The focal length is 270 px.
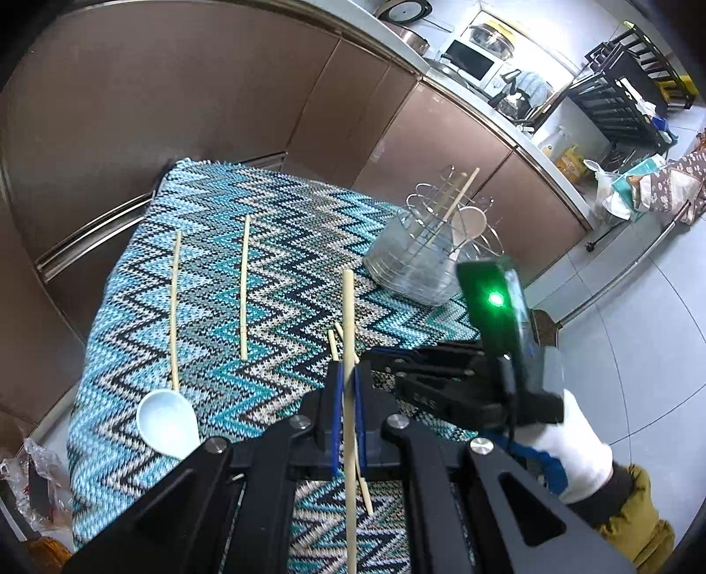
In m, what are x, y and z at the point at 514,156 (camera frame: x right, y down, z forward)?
(0.610, -0.522, 0.768)

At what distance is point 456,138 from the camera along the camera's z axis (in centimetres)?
84.1

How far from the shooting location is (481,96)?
1.021 meters

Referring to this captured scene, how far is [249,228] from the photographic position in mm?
315

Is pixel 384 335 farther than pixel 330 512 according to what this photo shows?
Yes

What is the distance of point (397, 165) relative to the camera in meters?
1.018

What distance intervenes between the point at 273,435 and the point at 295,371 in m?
0.178

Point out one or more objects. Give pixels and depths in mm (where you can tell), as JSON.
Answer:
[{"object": "zigzag cloth", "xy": [274, 247], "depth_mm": 315}, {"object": "bamboo chopstick", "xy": [349, 309], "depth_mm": 131}, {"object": "wire utensil basket", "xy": [411, 265]}, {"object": "white spoon", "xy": [168, 424], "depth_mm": 154}]

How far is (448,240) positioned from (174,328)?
0.296 m

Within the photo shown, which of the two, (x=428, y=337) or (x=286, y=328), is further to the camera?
(x=428, y=337)

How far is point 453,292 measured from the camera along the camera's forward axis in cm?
36.3

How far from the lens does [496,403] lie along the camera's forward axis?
138mm

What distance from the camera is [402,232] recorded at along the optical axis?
29.9cm

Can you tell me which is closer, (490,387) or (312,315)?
(490,387)

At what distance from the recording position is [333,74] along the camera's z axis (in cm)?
44.2

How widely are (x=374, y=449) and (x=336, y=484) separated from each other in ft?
0.571

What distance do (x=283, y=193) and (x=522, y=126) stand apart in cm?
126.5

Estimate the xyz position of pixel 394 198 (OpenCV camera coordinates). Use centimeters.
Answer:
(19.5, -43.1, 111.0)
